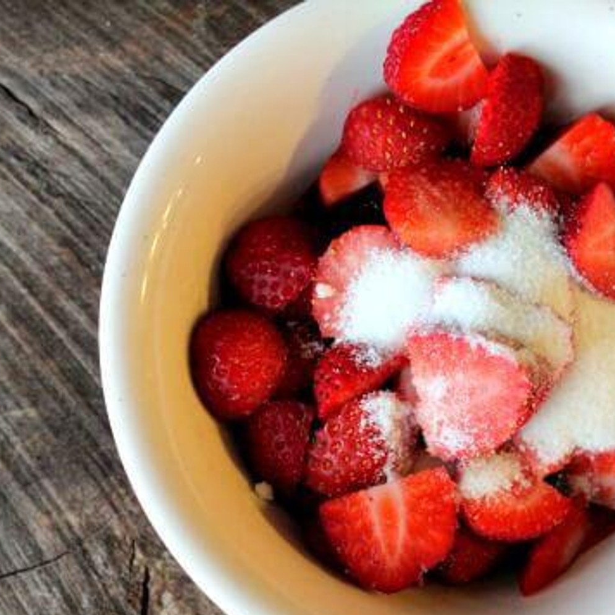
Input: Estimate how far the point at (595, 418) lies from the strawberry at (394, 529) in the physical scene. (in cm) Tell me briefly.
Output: Looks like 5.1 cm.
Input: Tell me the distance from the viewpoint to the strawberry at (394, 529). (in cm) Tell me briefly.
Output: Around 42.5 cm.
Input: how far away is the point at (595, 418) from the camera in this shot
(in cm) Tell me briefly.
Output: It's roughly 42.5 cm from the lens.
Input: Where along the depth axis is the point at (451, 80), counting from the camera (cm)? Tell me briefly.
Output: About 43.0 cm from the camera.
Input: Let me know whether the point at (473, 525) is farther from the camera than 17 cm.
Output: Yep
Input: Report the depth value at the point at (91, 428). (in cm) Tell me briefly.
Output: It's 46.8 cm away.
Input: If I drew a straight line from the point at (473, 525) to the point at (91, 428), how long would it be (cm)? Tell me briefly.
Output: Somewhere around 10.0 cm.
